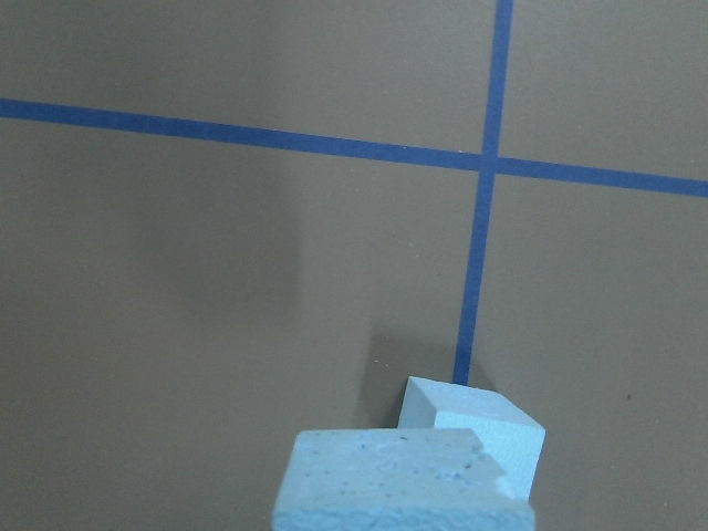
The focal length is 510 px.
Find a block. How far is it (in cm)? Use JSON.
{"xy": [512, 437], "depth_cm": 24.8}
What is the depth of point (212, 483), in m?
0.311
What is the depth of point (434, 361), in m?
0.318
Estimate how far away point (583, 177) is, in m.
0.317
